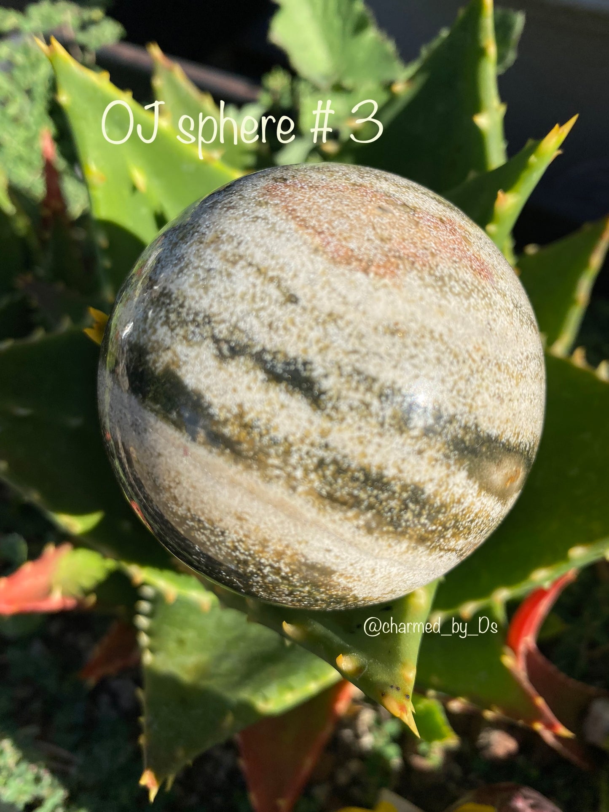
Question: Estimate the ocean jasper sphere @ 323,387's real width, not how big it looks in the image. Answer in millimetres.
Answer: The ocean jasper sphere @ 323,387: about 57 mm.

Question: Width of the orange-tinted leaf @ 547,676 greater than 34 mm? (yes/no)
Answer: no

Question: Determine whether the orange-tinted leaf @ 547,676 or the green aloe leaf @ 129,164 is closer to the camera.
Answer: The green aloe leaf is in front.

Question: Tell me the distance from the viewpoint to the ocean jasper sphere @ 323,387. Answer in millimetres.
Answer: I'd estimate 112 mm.

